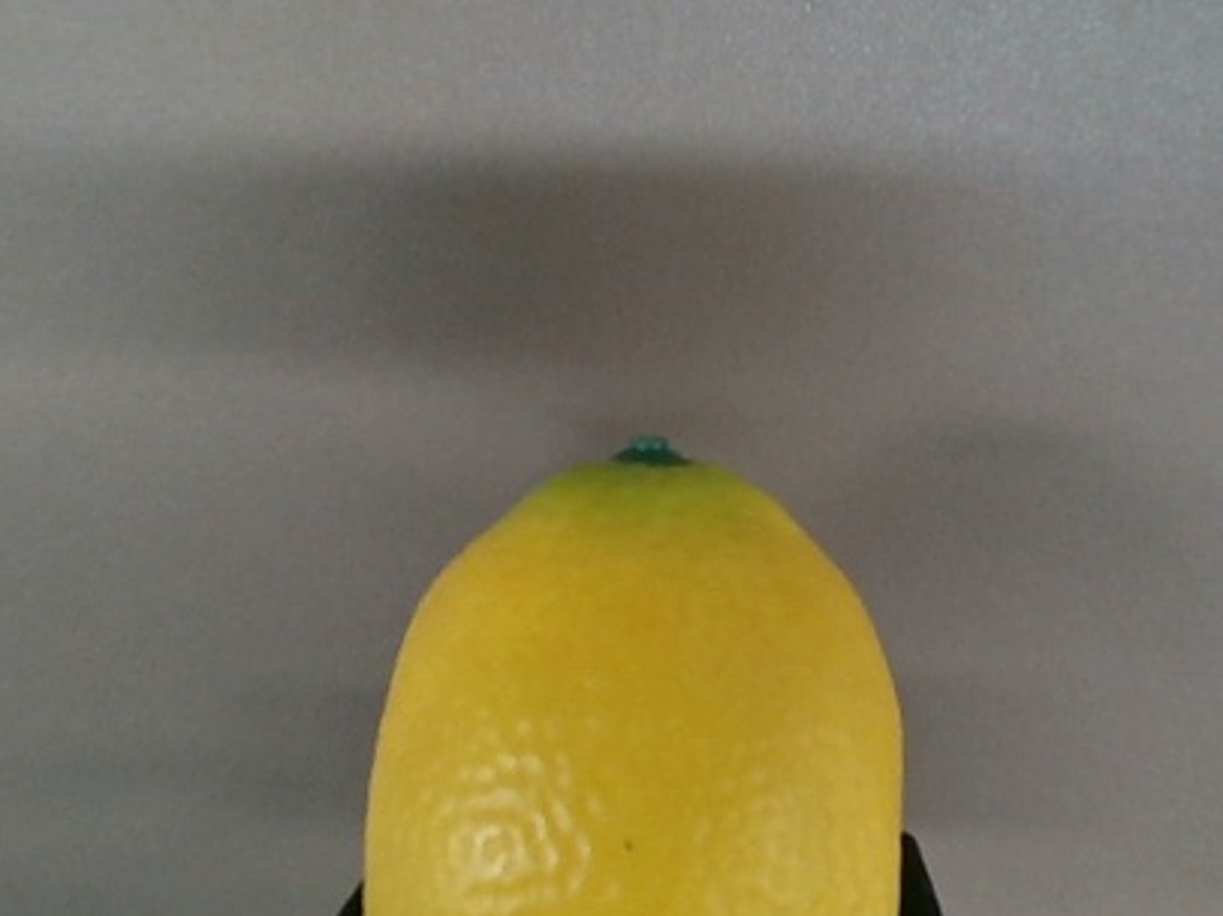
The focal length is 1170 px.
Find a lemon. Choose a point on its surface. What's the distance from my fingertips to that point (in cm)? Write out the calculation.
Where the fingertips would meet: pixel (647, 890), depth ≈ 16.4 cm
Lemon: pixel (640, 775), depth ≈ 11.1 cm
Ahead = object depth − fingertip depth = 11.1 − 16.4 = -5.3 cm
Right of the fingertips ≈ 0.3 cm
Down from the fingertips ≈ -3.0 cm
Distance = √(ahead² + right² + down²) = √((-5.3)² + 0.3² + (-3.0)²) = 6.1 cm
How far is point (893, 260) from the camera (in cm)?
17.0
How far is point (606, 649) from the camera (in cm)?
11.6
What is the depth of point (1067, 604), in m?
0.18
